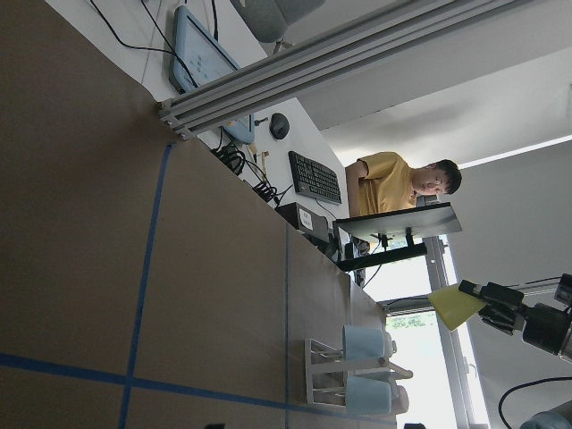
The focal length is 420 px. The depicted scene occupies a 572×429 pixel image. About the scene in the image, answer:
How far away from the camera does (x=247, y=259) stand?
2.550ft

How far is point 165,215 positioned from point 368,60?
0.35 metres

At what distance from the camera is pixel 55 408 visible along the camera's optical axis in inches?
15.55

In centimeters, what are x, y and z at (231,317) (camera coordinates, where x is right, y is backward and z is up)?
(-9.0, -68.9, -16.7)

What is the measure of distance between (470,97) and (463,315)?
76.43 inches

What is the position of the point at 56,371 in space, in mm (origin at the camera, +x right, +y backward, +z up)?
(-225, -405, -151)

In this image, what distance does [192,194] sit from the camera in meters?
0.67

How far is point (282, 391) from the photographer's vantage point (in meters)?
0.78

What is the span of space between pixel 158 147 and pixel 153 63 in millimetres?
299

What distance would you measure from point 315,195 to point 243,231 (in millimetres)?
695

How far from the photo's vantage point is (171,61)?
0.88 metres

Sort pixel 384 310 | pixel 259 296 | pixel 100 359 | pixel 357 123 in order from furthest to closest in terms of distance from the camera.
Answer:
pixel 357 123, pixel 384 310, pixel 259 296, pixel 100 359

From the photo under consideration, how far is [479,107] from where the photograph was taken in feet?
7.96

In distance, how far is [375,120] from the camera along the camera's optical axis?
2507 millimetres

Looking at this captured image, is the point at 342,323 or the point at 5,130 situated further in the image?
the point at 342,323

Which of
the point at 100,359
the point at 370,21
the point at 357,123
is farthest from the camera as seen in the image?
the point at 357,123

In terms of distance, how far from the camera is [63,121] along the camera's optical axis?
48.1cm

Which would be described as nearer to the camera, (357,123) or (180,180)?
(180,180)

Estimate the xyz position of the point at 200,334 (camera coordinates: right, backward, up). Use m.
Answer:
(-0.126, -0.610, -0.173)

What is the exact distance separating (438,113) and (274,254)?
1953 millimetres

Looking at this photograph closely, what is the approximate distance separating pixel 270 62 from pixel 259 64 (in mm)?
17

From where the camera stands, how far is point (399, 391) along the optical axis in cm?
91.2

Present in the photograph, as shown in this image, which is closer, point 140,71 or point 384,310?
point 140,71
